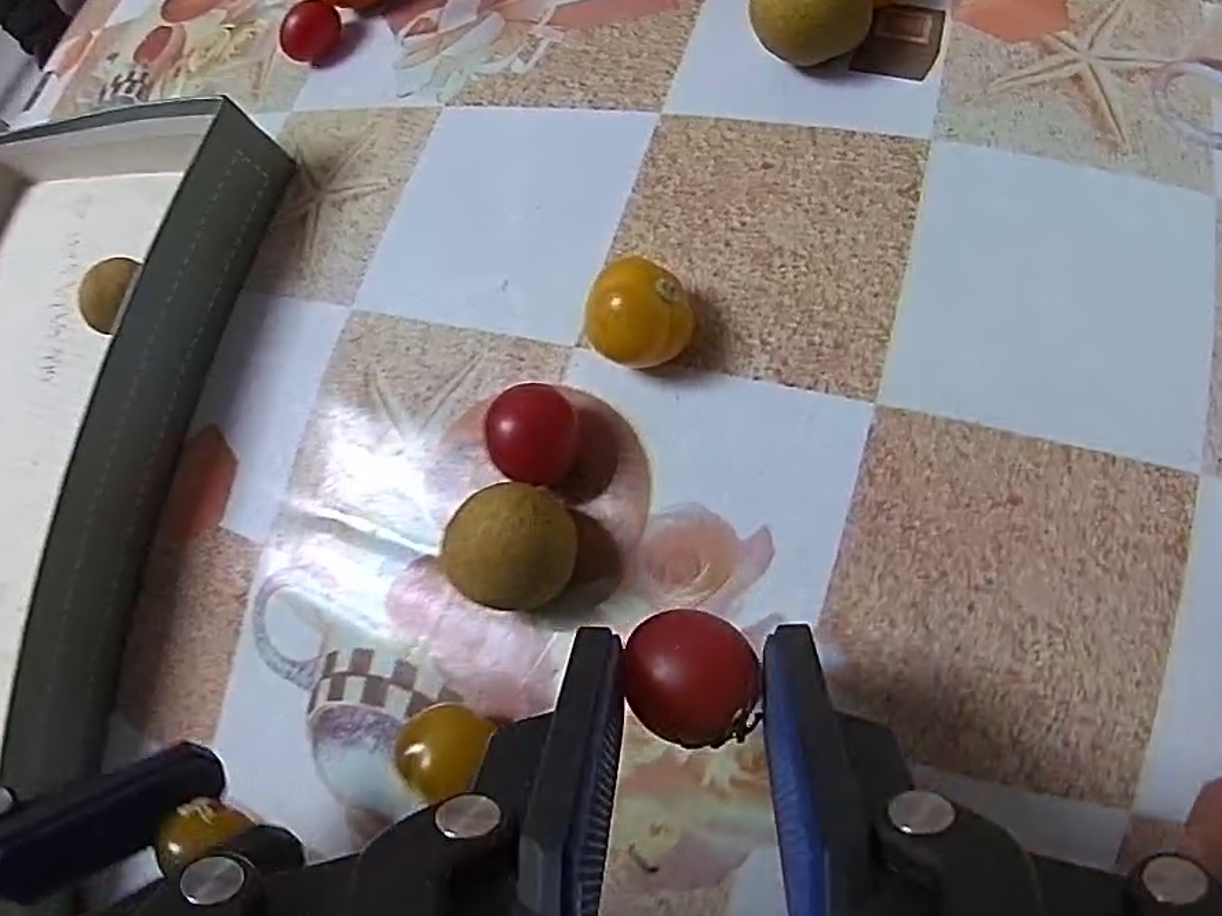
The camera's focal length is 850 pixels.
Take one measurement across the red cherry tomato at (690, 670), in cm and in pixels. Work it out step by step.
True size ≈ 2.1 cm
Edge pixels: (690, 609), (690, 750)
Size in pixels = 750 - 609 = 141 px
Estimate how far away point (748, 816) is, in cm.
14.5
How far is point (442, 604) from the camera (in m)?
0.17
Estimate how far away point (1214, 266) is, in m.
0.15
